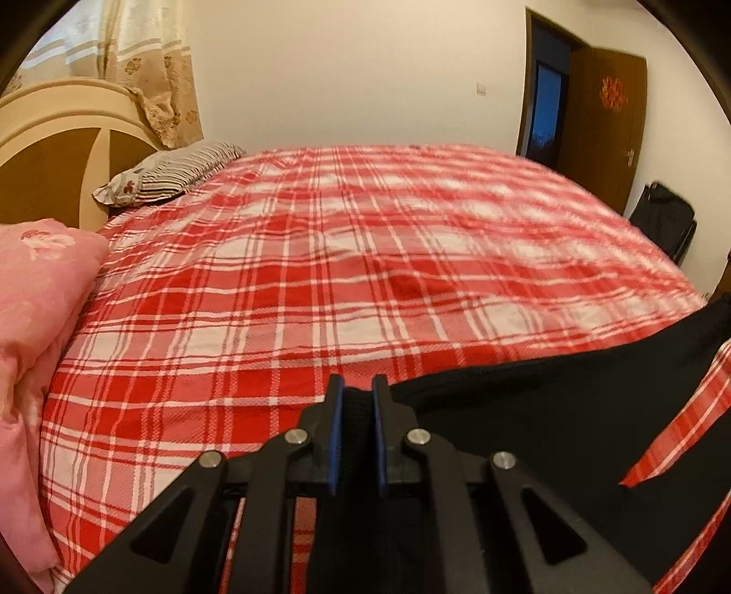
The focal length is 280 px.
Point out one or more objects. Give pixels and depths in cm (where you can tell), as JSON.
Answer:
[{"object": "pants", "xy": [525, 411]}, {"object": "pink quilt", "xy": [32, 320]}, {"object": "bed", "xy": [319, 273], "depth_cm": 31.4}, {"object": "striped pillow", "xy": [168, 171], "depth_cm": 57.8}]

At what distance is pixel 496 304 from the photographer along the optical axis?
276 mm

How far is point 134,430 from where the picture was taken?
161 millimetres

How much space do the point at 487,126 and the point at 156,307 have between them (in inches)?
90.09

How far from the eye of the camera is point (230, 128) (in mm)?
1280

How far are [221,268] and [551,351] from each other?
38.5cm

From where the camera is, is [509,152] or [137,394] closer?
[137,394]

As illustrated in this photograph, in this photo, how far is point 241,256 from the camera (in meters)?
0.34

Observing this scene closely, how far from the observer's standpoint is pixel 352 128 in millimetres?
1489

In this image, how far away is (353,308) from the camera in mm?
273

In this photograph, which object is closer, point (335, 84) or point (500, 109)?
point (335, 84)

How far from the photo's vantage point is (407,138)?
1603 mm

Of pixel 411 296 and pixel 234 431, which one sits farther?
pixel 411 296

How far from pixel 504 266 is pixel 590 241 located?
12.63 inches

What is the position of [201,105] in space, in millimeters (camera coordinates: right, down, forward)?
(-900, -1197, 1101)

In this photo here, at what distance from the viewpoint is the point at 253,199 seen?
1.619 feet

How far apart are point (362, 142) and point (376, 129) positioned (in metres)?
0.13

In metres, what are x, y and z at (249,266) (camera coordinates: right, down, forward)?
(-0.132, -0.057, 0.324)
